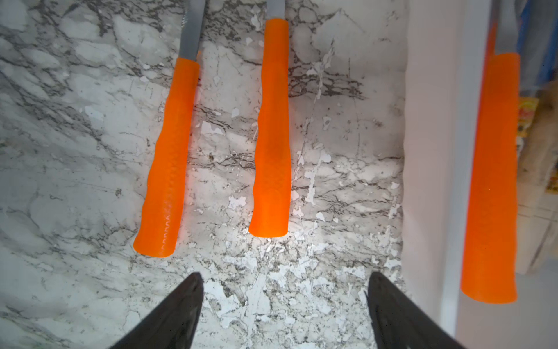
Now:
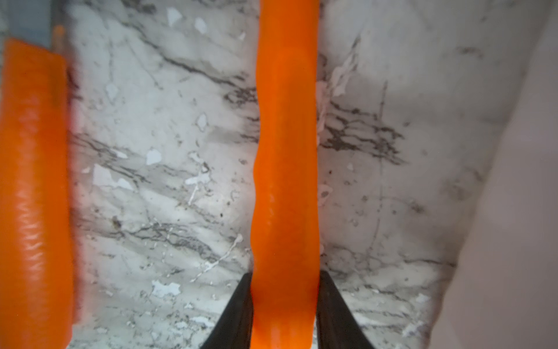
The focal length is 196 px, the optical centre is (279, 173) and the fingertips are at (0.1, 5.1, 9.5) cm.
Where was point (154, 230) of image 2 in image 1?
[233, 159]
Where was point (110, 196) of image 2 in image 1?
[209, 139]
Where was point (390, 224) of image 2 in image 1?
[365, 136]
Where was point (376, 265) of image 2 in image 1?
[363, 165]
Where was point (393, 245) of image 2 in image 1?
[369, 149]
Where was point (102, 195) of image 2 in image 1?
[204, 139]
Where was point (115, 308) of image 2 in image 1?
[203, 223]
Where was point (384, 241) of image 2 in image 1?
[364, 147]
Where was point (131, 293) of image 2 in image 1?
[215, 209]
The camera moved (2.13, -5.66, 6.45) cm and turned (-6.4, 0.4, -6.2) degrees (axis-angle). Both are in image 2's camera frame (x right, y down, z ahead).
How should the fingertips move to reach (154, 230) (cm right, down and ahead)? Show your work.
In image 1: (233, 159)
Lens distortion: small
With the camera's turn undone = (233, 159) rotated by (6.4, -0.4, 6.2) degrees = (234, 132)
Disparity in y = 132 − 230 = -98 px
Pixels from centre = 132 − 173 = -41 px
Depth = (focal length × move down − pixels from centre × move ahead) / disparity = (196 × (-5.66) − (-41) × 6.45) / (-98) = (-1109.36 − (-264.45)) / (-98) = -844.91 / (-98) = 8.6 cm
Right of the camera = (x − centre x) × depth / focal length = (154 − 279) × 8.6 / 196 = -5.5 cm
Down from the camera = (y − centre y) × depth / focal length = (230 − 173) × 8.6 / 196 = 2.5 cm
From the fingertips = (right, down, depth) − fingertips = (-5.5, 2.5, 8.6) − (0.1, 5.1, 9.5) = (-5.6, -2.6, -0.9) cm
Between the fingers? no
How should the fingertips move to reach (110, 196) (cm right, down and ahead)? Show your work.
In image 1: (209, 139)
Lens distortion: small
With the camera's turn undone = (209, 139) rotated by (6.4, -0.4, 6.2) degrees = (211, 108)
Disparity in x = 211 − 110 = 101 px
Pixels from centre = 211 − 279 = -68 px
Depth = (focal length × move right − pixels from centre × move ahead) / disparity = (196 × 2.13 − (-68) × 6.45) / 101 = (417.48 − (-438.6)) / 101 = 856.08 / 101 = 8.5 cm
Right of the camera = (x − centre x) × depth / focal length = (110 − 279) × 8.5 / 196 = -7.3 cm
Down from the camera = (y − centre y) × depth / focal length = (196 − 173) × 8.5 / 196 = 1.0 cm
From the fingertips = (right, down, depth) − fingertips = (-7.3, 1.0, 8.5) − (0.1, 5.1, 9.5) = (-7.4, -4.1, -1.0) cm
Between the fingers? no
